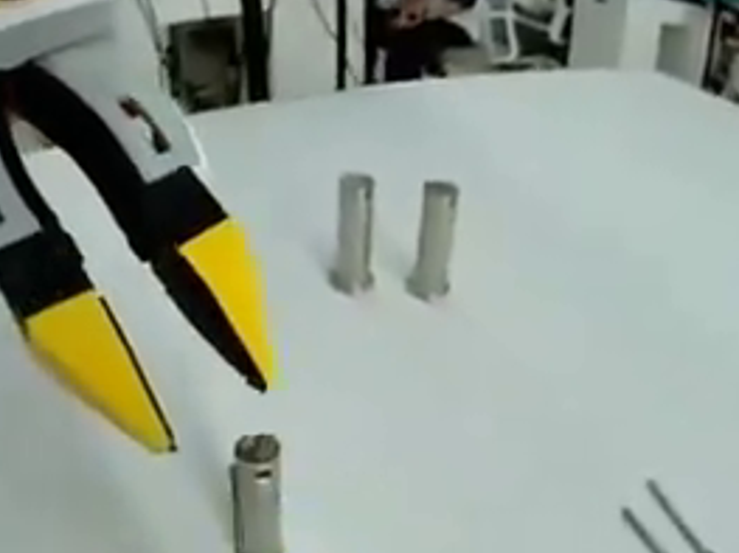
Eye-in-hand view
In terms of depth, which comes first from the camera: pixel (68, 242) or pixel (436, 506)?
pixel (68, 242)
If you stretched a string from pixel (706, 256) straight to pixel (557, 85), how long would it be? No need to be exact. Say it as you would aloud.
four hundred forty-four millimetres
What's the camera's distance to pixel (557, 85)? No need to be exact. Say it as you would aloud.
seven hundred eighty-six millimetres
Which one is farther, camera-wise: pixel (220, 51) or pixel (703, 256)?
pixel (220, 51)
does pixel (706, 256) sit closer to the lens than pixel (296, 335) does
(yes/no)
no
